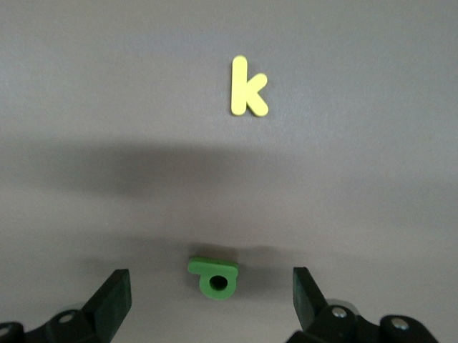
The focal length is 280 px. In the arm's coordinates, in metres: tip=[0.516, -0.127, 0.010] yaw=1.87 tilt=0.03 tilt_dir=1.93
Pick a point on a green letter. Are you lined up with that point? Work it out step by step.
Green letter: at (214, 277)
Spot straight below the gripper: (212, 265)
Offset right in the image ≈ 0.001 m
Offset up in the image ≈ -0.012 m
Image right, in the arm's axes = (cos(yaw), sin(yaw)) = (cos(1.87), sin(1.87)) = (-0.295, 0.956)
Image up, in the arm's axes = (-sin(yaw), cos(yaw)) = (-0.956, -0.295)
Move = offset right * image right + offset up * image up = 0.001 * (-0.295, 0.956) + (-0.012) * (-0.956, -0.295) = (0.011, 0.004) m
New position = tip + move = (0.516, -0.127) + (0.011, 0.004) = (0.527, -0.123) m
Length of the move = sqrt(0.011^2 + 0.004^2) = 0.012 m
Lined up (within 0.02 m)? 0.012 < 0.02, so yes
